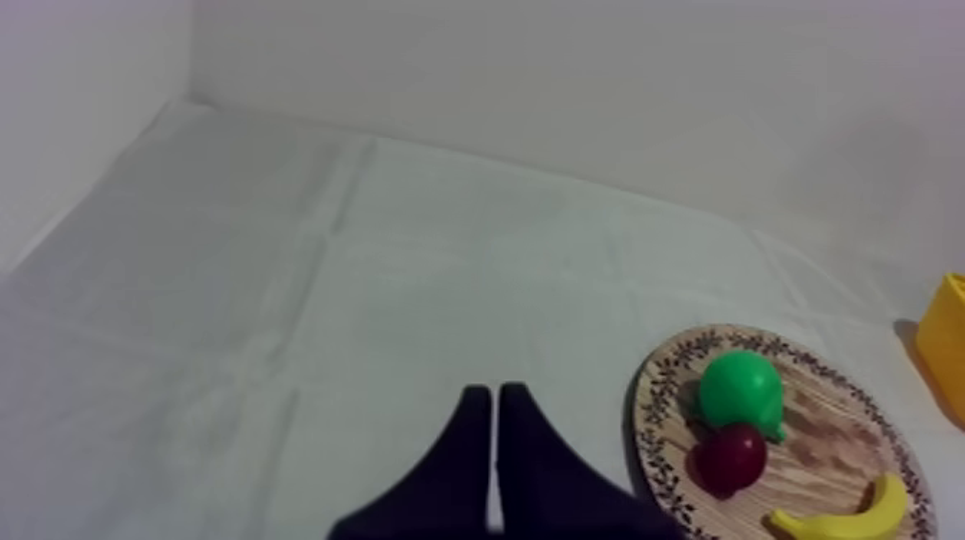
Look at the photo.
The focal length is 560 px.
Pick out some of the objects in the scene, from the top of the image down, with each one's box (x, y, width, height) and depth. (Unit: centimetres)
1. yellow box: [916, 274, 49, 150]; 54.6 cm
2. round wooden plate: [633, 325, 303, 215]; 41.4 cm
3. green toy vegetable: [699, 350, 86, 91]; 37.0 cm

